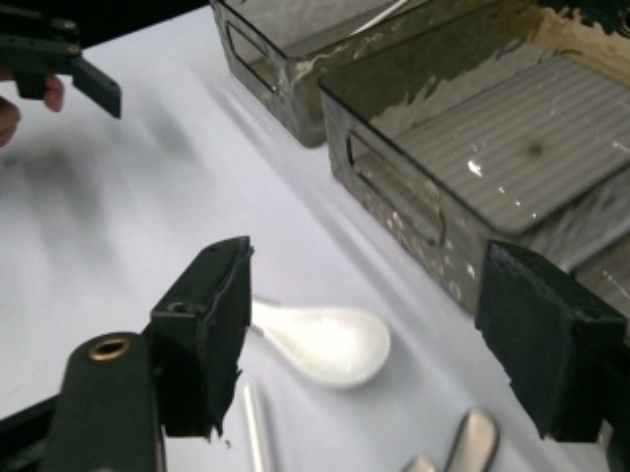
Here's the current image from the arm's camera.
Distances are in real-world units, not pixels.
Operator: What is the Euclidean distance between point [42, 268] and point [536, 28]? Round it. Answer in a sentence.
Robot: The real-world distance between point [42, 268] and point [536, 28] is approximately 41 cm.
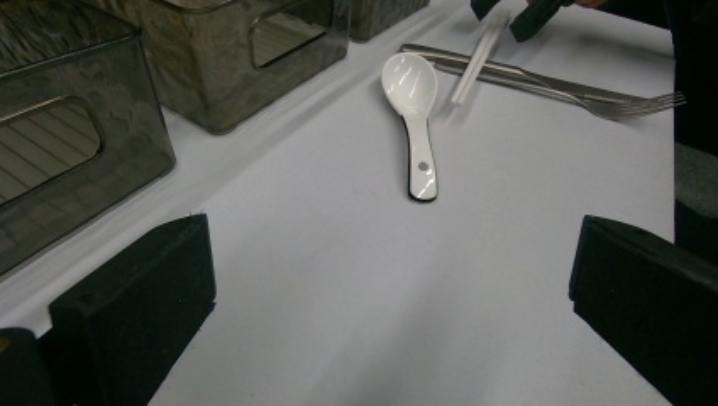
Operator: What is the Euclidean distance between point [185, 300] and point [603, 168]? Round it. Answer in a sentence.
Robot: The real-world distance between point [185, 300] and point [603, 168] is approximately 27 cm.
